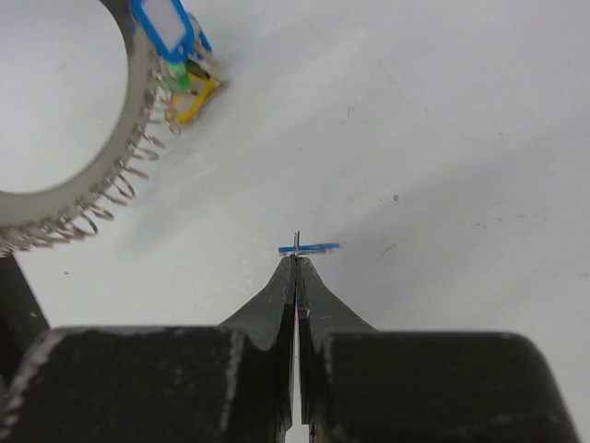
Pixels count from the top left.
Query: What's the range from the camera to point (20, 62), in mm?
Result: 281 mm
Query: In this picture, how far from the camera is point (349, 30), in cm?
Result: 27.8 cm
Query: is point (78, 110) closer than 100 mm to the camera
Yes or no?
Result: no
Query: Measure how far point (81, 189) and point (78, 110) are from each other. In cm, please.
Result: 12.9 cm
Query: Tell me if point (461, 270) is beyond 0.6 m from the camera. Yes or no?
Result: no
